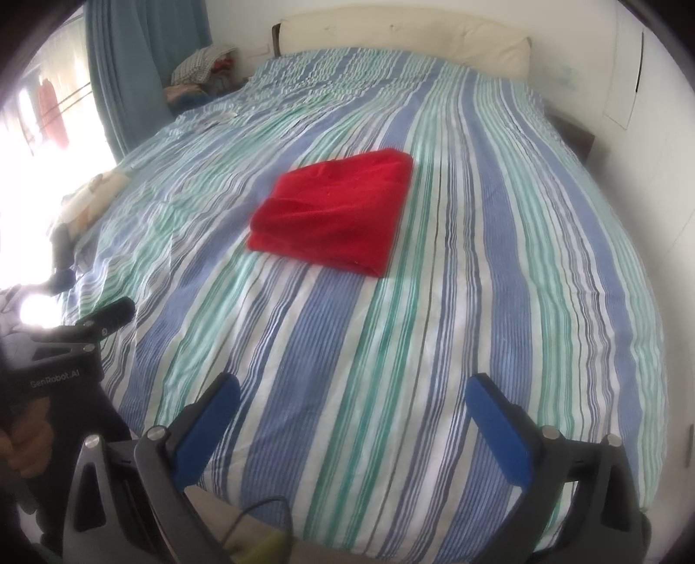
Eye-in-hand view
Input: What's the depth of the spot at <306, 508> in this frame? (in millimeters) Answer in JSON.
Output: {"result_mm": 179}
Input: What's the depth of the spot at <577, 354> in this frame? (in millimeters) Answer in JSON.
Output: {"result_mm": 222}
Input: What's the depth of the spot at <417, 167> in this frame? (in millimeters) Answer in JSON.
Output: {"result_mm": 426}
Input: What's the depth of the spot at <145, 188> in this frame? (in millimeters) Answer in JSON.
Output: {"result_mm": 522}
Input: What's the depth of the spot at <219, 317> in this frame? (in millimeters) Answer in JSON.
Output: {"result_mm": 282}
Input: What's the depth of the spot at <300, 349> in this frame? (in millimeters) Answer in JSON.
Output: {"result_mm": 253}
